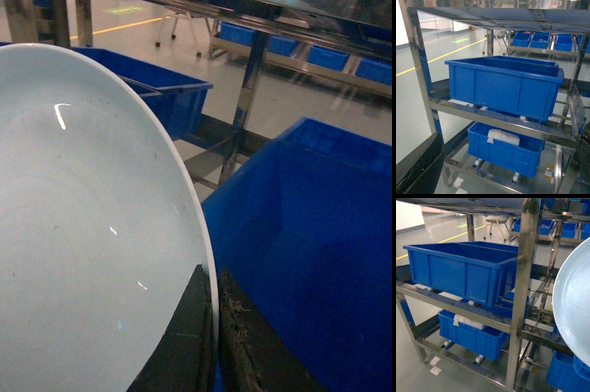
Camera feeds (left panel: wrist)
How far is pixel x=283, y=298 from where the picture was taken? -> Around 0.502m.
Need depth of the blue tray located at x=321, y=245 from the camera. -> Around 0.630m.
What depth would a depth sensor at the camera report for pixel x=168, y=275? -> Around 0.106m.
